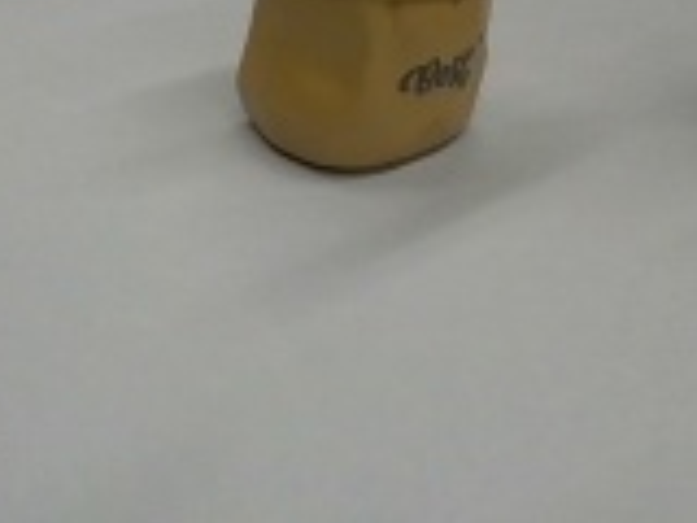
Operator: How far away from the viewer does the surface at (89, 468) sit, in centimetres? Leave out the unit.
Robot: 20.1
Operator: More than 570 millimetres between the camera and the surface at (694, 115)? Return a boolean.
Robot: false
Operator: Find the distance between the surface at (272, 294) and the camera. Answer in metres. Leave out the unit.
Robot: 0.256
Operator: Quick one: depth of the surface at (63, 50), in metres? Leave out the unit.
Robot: 0.376
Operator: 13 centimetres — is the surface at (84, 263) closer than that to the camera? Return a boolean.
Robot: false
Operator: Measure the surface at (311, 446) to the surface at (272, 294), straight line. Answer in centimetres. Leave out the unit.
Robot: 5.6
